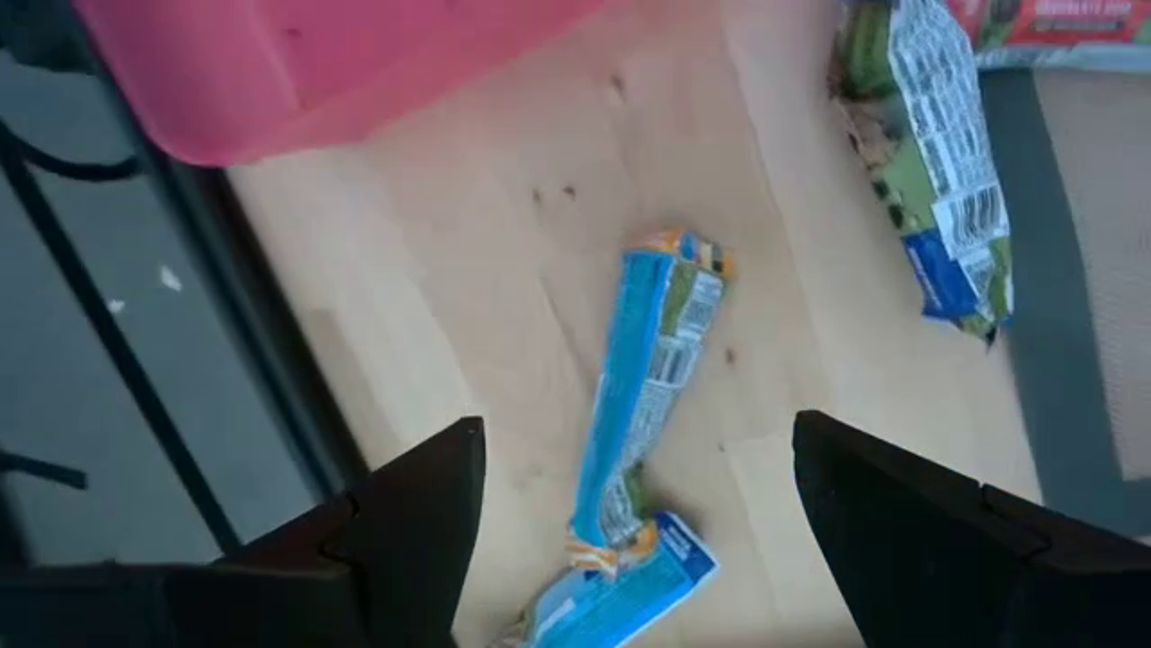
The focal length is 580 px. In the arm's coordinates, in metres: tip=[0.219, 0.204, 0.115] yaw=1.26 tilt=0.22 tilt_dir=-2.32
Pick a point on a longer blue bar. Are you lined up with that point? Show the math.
Longer blue bar: at (642, 391)
Where the gripper would land: (666, 312)
Offset right in the picture ≈ -0.007 m
Offset up in the picture ≈ -0.030 m
Picture right, in the arm's axes = (cos(yaw), sin(yaw)) = (cos(1.26), sin(1.26)) = (0.306, 0.952)
Picture up, in the arm's axes = (-sin(yaw), cos(yaw)) = (-0.952, 0.306)
Move = offset right × picture right + offset up × picture up = -0.007 × (0.306, 0.952) + (-0.030) × (-0.952, 0.306) = (0.026, -0.016) m
Target = tip + move = (0.219, 0.204) + (0.026, -0.016) = (0.245, 0.188) m
Distance to move = √(0.026² + (-0.016)²) = 0.031 m
Lined up (within 0.02 m)? 0.031 ≥ 0.02, so no
